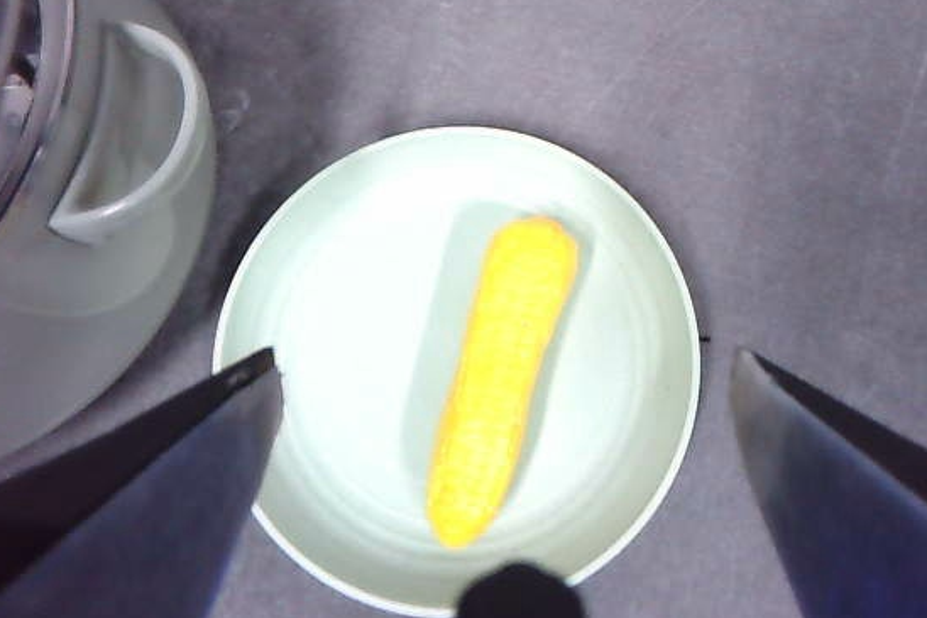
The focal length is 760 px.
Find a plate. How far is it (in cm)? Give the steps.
Location: (342, 325)
Edges: (399, 136), (513, 558)
Size in pixels = √((513 - 399)² + (558 - 136)²) = 437 px
Physical size ≈ 18.5 cm
Depth = focal length × physical size / size in pixels = 760 × 18.5 / 437 = 32.2 cm
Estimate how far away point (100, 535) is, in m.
0.078
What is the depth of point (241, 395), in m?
0.110
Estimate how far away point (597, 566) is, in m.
0.294
